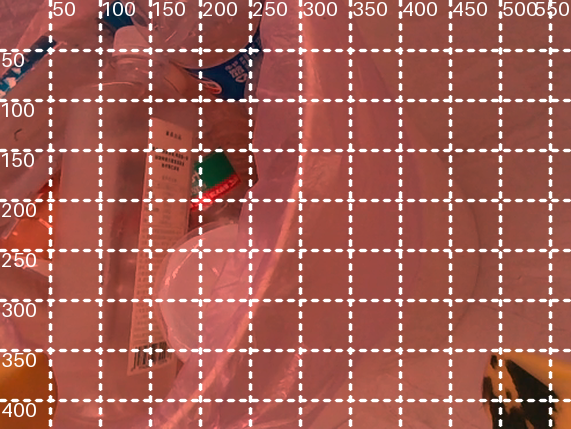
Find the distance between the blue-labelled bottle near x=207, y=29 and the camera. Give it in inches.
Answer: 7.9 inches
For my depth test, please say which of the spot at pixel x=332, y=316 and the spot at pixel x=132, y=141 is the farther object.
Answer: the spot at pixel x=132, y=141
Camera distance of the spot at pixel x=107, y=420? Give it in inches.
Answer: 8.2 inches
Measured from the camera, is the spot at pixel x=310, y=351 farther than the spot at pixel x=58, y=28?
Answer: no
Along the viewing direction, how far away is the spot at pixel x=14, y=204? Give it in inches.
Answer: 10.1 inches
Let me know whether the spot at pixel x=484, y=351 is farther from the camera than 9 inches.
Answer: yes
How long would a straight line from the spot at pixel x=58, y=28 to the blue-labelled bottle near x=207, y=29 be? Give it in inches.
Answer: 5.0 inches
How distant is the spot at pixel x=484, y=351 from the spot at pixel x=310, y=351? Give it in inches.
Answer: 10.9 inches
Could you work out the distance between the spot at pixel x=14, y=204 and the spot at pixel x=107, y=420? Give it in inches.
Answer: 5.4 inches
